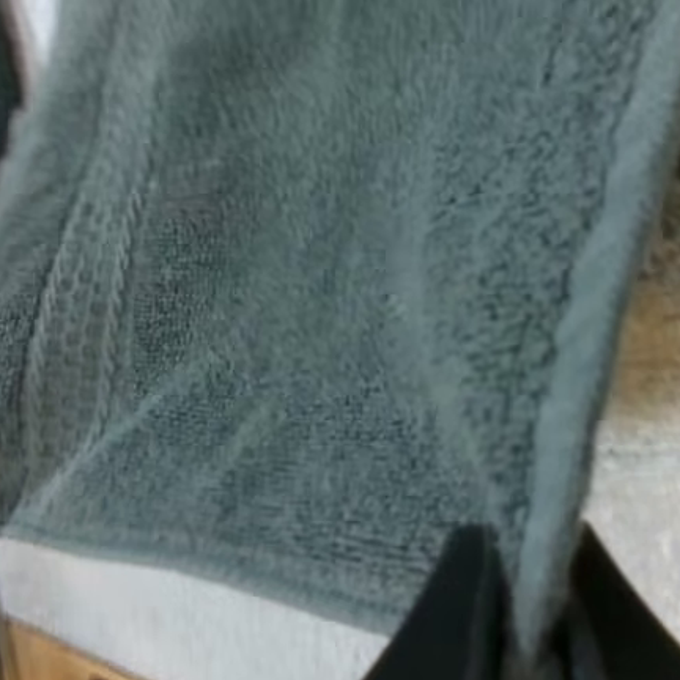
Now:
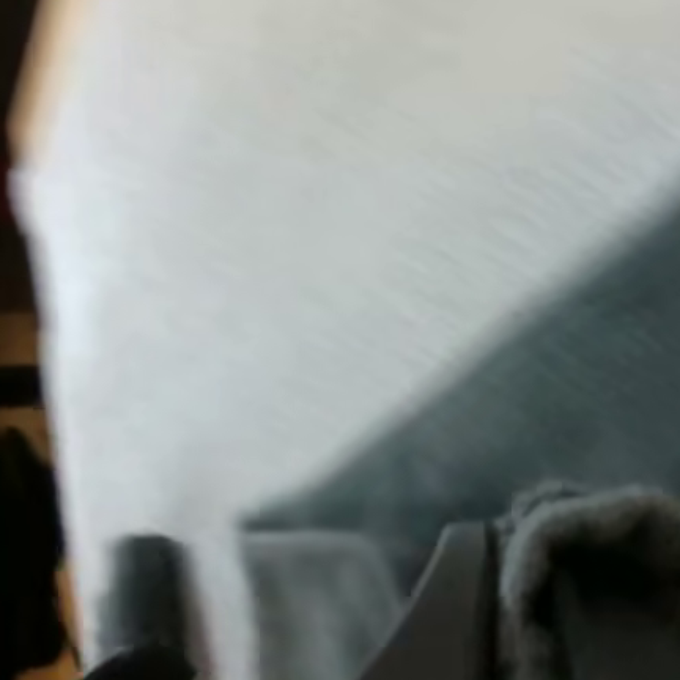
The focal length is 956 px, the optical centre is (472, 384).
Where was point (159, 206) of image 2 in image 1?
out of view
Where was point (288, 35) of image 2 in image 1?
out of view
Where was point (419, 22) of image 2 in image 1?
out of view
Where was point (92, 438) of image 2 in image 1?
out of view
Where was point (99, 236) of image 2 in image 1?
out of view
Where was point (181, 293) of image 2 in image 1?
out of view
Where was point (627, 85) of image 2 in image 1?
out of view
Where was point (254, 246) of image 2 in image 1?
out of view
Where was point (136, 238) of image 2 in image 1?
out of view
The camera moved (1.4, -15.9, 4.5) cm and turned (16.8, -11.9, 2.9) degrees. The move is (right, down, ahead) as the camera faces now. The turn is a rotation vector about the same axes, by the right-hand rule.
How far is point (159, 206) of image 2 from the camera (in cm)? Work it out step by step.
Same point in image 1: out of view, so can't triangulate
Estimated depth ≈ 45.2 cm
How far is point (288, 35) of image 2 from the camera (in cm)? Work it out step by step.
Same point in image 1: out of view, so can't triangulate
Estimated depth ≈ 32.9 cm
